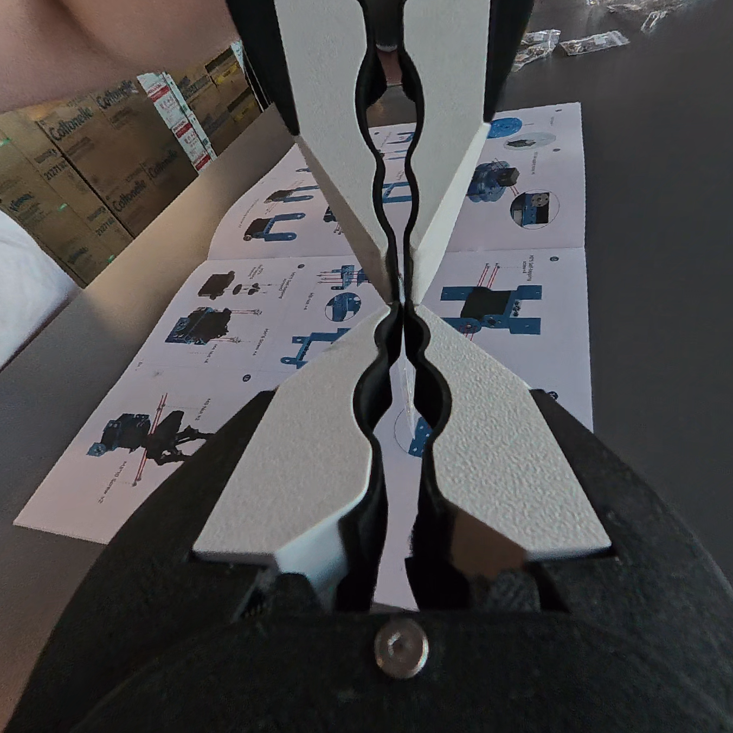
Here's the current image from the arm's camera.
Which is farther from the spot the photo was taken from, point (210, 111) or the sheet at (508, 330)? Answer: point (210, 111)
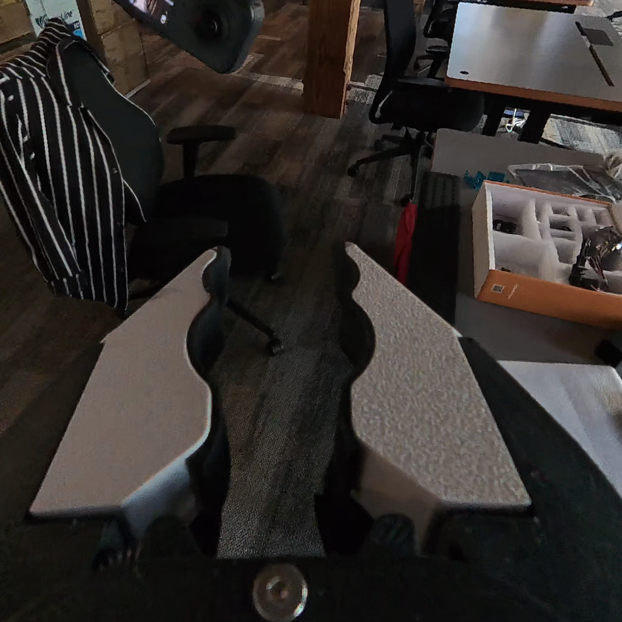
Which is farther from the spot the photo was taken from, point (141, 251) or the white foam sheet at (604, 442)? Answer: point (141, 251)
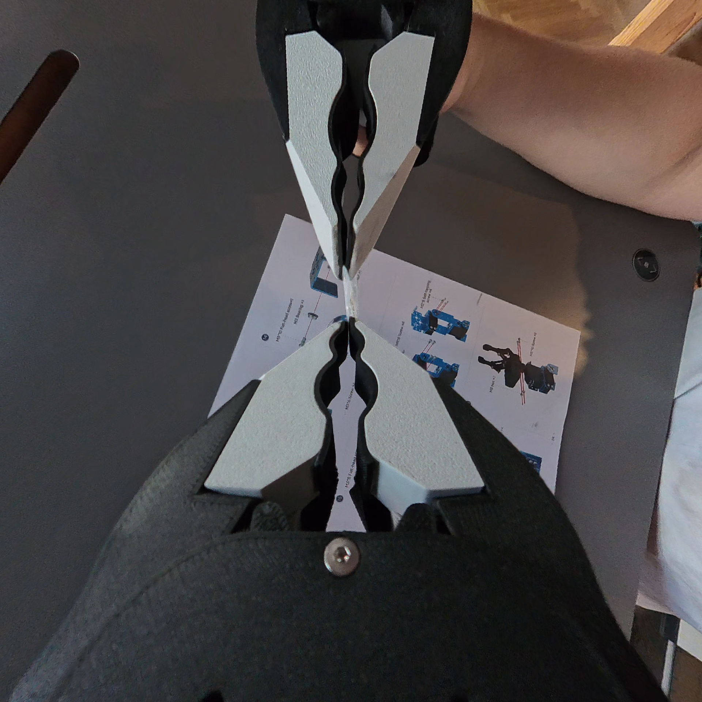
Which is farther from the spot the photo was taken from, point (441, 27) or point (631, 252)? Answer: point (631, 252)
